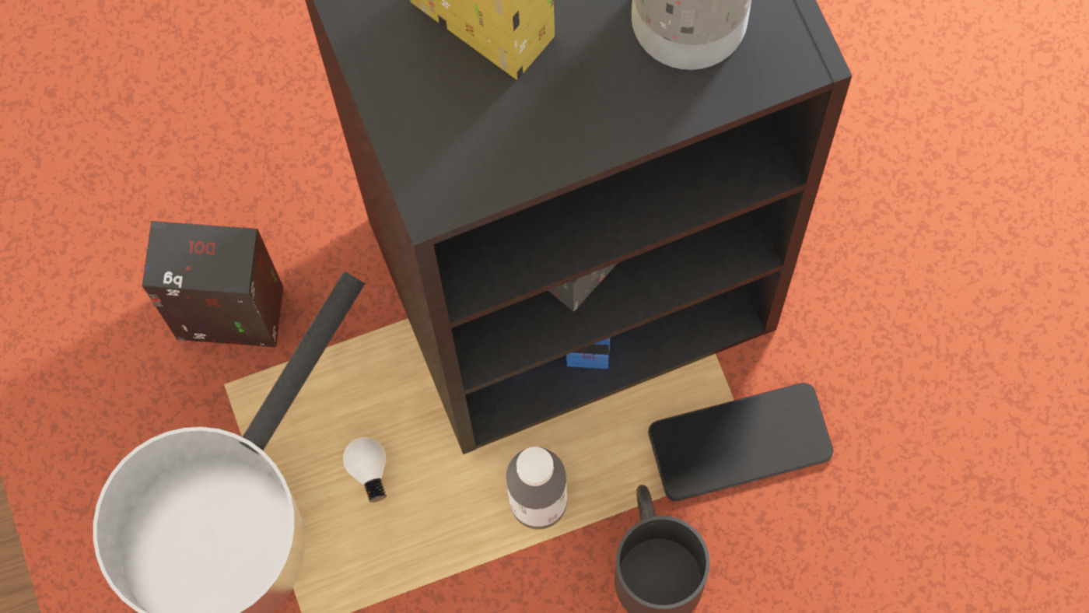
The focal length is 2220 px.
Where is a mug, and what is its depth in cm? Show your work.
Pixel: (660, 563)
Edges: (620, 543), (708, 571)
Apparent size = √((708 − 620)² + (571 − 543)²) = 92 px
Real size ≈ 8.2 cm
Distance from the camera = focal length × real size / apparent size = 2220 × 8.2 / 92 = 197.9 cm
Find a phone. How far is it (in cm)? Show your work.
Pixel: (740, 442)
Edges: (656, 463), (823, 419)
Apparent size = √((823 − 656)² + (463 − 419)²) = 173 px
Real size ≈ 15.4 cm
Distance from the camera = focal length × real size / apparent size = 2220 × 15.4 / 173 = 197.6 cm
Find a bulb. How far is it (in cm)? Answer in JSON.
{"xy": [366, 465], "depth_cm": 194.6}
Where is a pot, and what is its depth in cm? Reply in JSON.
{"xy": [212, 504], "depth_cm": 196.9}
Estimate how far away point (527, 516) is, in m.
1.91
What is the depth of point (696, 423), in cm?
197.8
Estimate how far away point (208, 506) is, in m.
1.97
